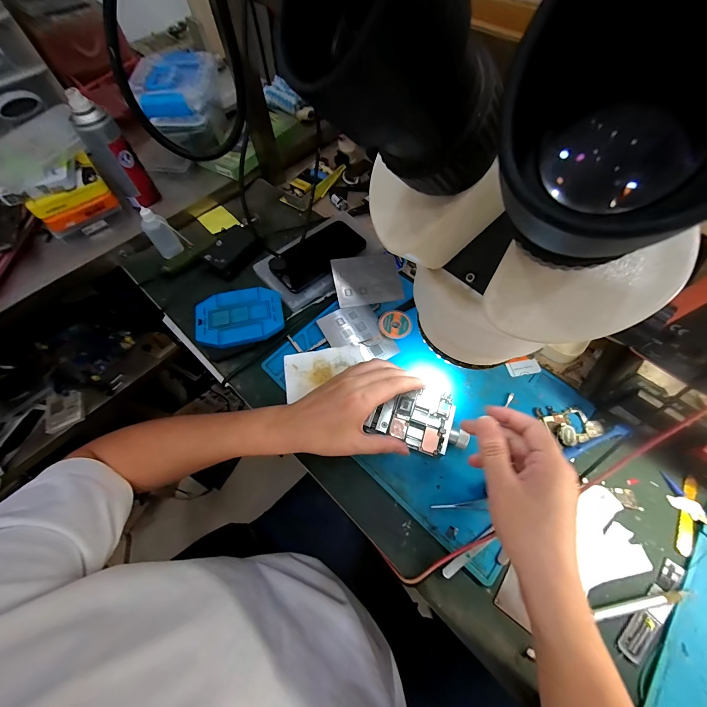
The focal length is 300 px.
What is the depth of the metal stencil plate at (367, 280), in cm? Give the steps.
Opposite edges: (334, 285), (400, 275)
Physical size ≈ 10.1 cm
Apparent size = √((400 - 334)² + (285 - 275)²) = 67 px
Depth = focal length × physical size / apparent size = 300 × 10.1 / 67 = 45.2 cm
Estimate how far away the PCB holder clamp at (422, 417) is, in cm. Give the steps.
Opposite edges: (375, 409), (466, 445)
Physical size ≈ 10.9 cm
Apparent size = √((466 - 375)² + (445 - 409)²) = 98 px
Depth = focal length × physical size / apparent size = 300 × 10.9 / 98 = 33.4 cm
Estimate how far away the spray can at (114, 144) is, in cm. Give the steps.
Opposite edges: (70, 87), (144, 207)
Physical size ≈ 21.5 cm
Apparent size = √((144 - 70)² + (207 - 87)²) = 141 px
Depth = focal length × physical size / apparent size = 300 × 21.5 / 141 = 45.7 cm
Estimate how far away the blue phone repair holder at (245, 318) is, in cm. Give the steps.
Opposite edges: (194, 326), (282, 309)
Physical size ≈ 12.8 cm
Apparent size = √((282 - 194)² + (326 - 309)²) = 90 px
Depth = focal length × physical size / apparent size = 300 × 12.8 / 90 = 42.7 cm
